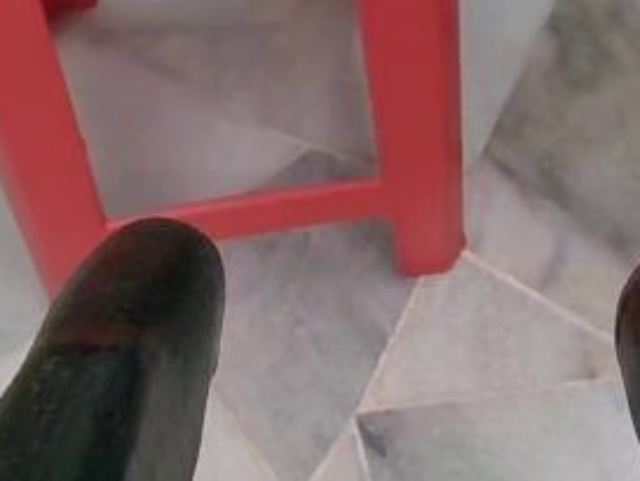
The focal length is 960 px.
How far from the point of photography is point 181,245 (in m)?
0.101

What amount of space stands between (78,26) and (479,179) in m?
0.410

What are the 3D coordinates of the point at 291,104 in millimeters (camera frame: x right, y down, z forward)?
(-25, -124, 879)

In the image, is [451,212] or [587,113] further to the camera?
[587,113]

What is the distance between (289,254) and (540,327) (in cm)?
21.5

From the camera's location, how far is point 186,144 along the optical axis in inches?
34.15

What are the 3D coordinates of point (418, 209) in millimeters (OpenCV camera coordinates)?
(73, -23, 710)

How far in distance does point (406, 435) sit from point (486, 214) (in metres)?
0.207

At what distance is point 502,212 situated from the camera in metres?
0.822

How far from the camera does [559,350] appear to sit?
762mm

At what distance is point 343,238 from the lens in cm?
81.8

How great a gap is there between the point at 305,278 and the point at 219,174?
0.128 m

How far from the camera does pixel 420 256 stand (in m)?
0.773

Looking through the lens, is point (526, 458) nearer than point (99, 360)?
No

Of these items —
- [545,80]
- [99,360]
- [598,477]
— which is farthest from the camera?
[545,80]

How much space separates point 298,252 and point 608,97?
1.045 ft

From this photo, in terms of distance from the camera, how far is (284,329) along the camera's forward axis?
78.0cm

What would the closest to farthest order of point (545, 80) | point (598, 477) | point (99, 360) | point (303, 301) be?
point (99, 360), point (598, 477), point (303, 301), point (545, 80)

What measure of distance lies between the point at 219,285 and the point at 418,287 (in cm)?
69.2

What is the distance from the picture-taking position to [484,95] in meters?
0.879

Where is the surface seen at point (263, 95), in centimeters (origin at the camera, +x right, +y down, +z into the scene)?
(-5.1, -13.3, 88.5)

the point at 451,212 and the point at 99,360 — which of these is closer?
the point at 99,360

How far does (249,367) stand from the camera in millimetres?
765
